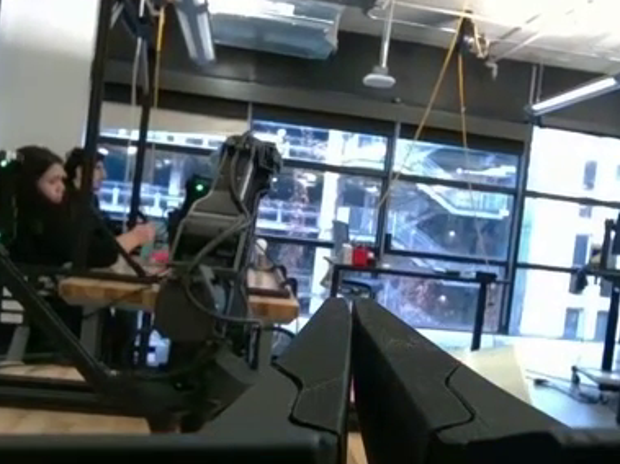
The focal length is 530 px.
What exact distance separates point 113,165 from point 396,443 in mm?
3875

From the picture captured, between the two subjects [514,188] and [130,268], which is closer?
[130,268]

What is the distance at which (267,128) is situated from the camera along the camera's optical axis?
4383mm

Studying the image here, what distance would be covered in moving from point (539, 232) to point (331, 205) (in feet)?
5.881

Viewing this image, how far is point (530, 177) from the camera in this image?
4.501 m

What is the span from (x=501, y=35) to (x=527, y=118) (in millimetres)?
747

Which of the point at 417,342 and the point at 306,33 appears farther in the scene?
the point at 306,33

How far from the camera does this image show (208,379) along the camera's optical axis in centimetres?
54.1

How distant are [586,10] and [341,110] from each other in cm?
190.3

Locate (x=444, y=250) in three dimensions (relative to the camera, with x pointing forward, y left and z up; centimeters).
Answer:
(447.4, -112.8, -15.8)

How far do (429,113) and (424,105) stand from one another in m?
0.079

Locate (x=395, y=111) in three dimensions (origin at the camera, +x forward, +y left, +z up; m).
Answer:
(4.413, -0.705, 0.997)

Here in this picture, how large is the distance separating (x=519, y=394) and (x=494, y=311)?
415.7 cm

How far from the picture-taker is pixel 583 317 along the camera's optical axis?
4527 mm

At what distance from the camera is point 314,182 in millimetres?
4420

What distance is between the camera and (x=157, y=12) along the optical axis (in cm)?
363.4

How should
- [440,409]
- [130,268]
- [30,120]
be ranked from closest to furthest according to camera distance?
1. [440,409]
2. [130,268]
3. [30,120]

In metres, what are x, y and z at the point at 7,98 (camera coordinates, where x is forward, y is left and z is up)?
(3.335, 1.913, 0.842)

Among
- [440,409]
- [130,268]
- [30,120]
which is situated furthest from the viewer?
[30,120]

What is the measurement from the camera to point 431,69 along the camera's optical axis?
14.520ft

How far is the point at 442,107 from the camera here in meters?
4.441

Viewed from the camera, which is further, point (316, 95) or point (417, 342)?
point (316, 95)

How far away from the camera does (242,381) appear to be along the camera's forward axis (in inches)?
21.14
